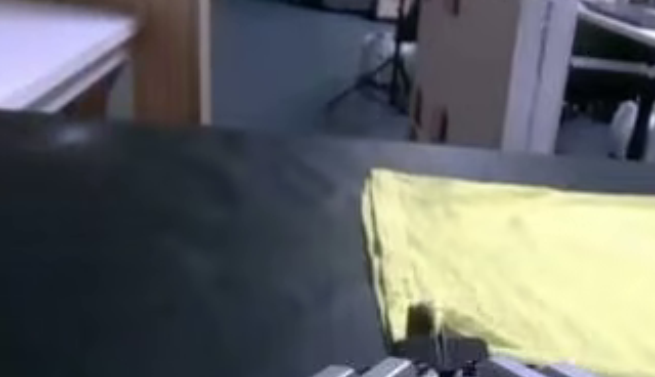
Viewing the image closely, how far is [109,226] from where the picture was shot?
1.414 feet

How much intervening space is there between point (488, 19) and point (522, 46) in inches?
6.26

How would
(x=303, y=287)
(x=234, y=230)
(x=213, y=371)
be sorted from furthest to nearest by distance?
(x=234, y=230)
(x=303, y=287)
(x=213, y=371)

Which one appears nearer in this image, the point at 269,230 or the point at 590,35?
the point at 269,230

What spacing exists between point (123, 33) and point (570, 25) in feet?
2.492

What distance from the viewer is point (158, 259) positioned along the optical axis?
0.398 m

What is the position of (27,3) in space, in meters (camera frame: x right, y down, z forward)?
(-0.465, -0.290, 1.115)

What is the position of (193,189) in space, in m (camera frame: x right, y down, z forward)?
(-0.092, 0.001, 0.486)

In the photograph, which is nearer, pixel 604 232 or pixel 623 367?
pixel 623 367

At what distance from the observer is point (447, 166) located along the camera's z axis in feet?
1.842

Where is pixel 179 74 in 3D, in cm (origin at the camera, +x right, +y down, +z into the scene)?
(-23.5, -18.3, 112.2)

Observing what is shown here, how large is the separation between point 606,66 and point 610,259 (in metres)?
3.680

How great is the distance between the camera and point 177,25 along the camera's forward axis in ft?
3.591

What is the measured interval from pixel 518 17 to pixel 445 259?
0.882 meters

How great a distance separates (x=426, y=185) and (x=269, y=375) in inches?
9.37

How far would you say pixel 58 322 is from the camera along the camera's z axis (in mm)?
339

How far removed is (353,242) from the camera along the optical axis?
42.9 cm

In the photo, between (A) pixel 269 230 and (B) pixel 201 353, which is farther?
(A) pixel 269 230

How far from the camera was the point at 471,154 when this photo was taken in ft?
1.942

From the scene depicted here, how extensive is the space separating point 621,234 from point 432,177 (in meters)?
0.148

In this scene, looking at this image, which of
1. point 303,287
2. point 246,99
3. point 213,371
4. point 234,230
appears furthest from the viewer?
point 246,99

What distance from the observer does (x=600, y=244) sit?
1.439 ft

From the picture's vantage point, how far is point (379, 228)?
0.441 m
